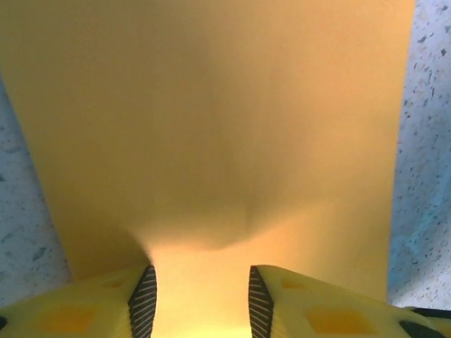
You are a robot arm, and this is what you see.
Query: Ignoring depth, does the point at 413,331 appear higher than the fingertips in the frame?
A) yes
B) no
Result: B
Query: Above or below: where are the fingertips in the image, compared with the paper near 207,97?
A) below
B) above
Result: A
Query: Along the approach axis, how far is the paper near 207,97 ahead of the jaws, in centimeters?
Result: 0.8 centimeters
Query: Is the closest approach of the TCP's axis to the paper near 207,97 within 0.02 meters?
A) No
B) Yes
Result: A
